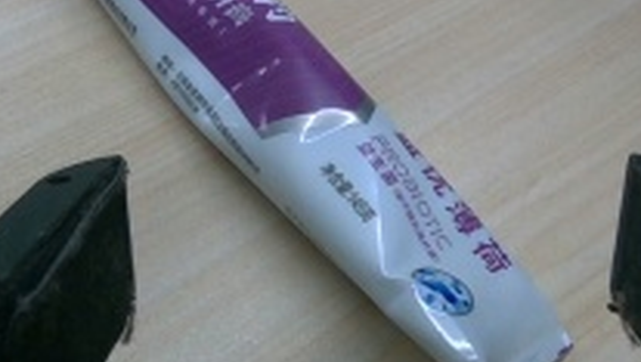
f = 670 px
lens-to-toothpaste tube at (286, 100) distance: 6.0in
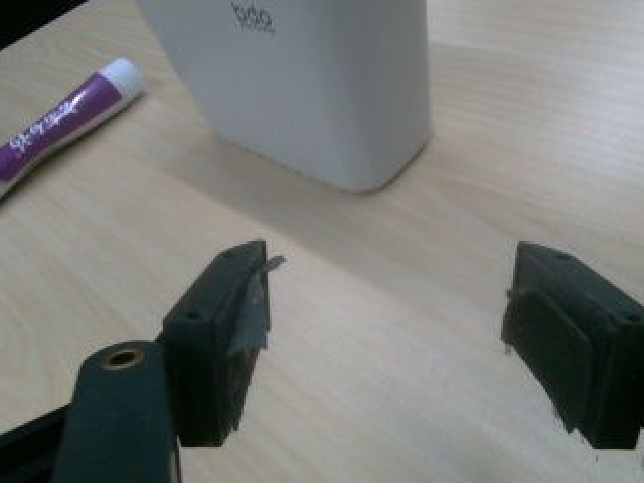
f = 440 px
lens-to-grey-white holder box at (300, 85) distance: 7.1in
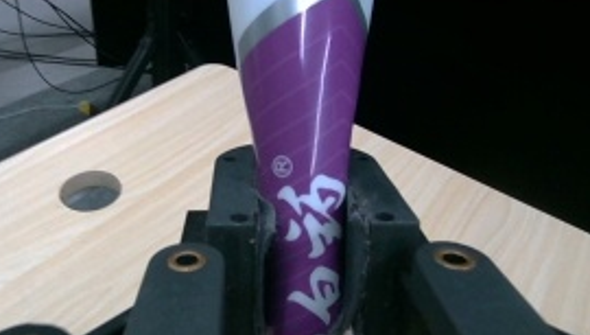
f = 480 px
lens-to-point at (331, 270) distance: 3.5in
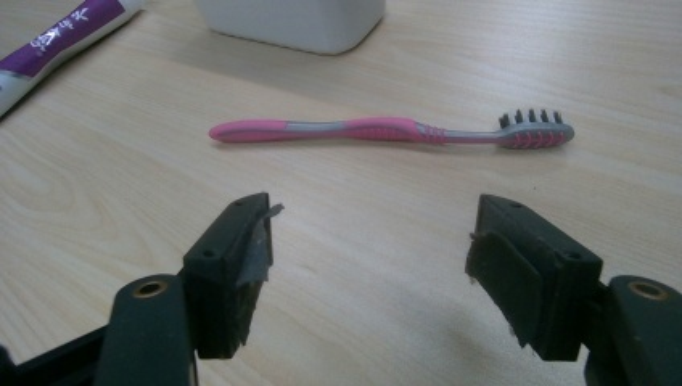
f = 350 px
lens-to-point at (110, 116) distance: 9.5in
